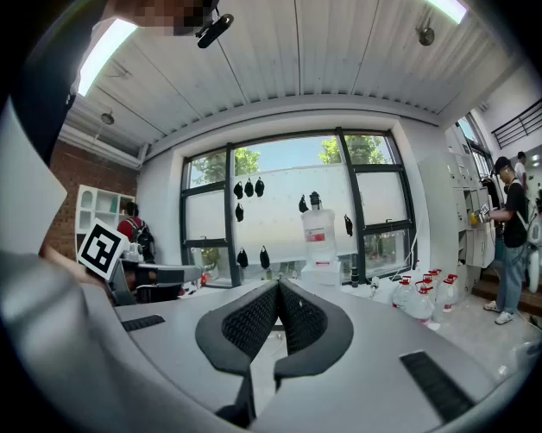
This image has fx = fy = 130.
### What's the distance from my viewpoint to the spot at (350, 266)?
Roughly 1.46 metres.

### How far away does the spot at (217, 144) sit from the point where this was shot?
Roughly 1.86 metres.

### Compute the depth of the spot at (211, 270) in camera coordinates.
Roughly 1.83 metres.

